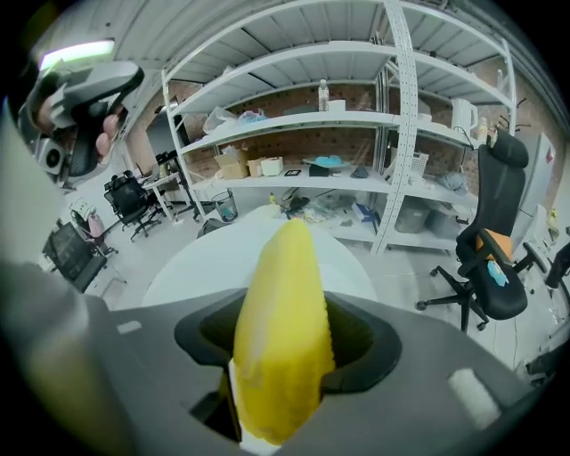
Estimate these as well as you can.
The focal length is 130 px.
Which one is closer to the lens, the surface at (314, 221) or the tall shelving at (383, 115), in this image?
Answer:
the tall shelving at (383, 115)
Would the surface at (288, 176) be more than 40 centimetres from the camera in this shot? Return a boolean.
Answer:
true
is the surface at (362, 172) further away than 200 centimetres from cam
Return a boolean.
Answer:
false
Work out how far the surface at (288, 176) is from the tall shelving at (383, 115). Roughly is fine.
Answer:
73 centimetres
Tell me which of the surface at (362, 200) and the surface at (372, 143) is more distant from the lens.
Answer:
the surface at (362, 200)
distance camera the surface at (319, 215)
Roughly is fine.
Answer:
115 centimetres
Looking at this photo, what's the depth of the surface at (162, 243)? Roughly is fine.
Answer:
150 centimetres
I want to know how far the surface at (319, 215) is from the surface at (162, 243). Roughly is fine.
Answer:
210 centimetres
